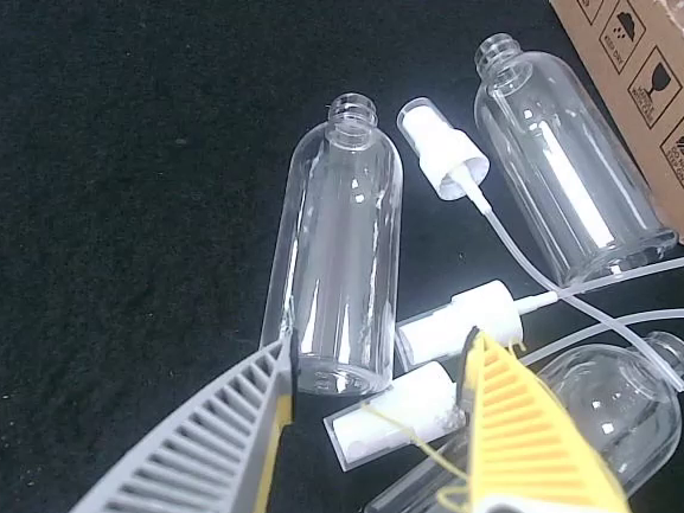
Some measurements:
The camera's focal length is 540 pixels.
**Give me the depth of the cardboard box. Answer in m.**
0.211 metres.

**Work out how long the bottle @ <332, 289> is. Answer in m.**
0.113 metres.

**is the bottle @ <332, 289> thinner than 0.09 metres across**
Yes.

**Please give distance of the tube @ <681, 313> from the bottle @ <332, 289>. Answer in m.**
0.138 metres.

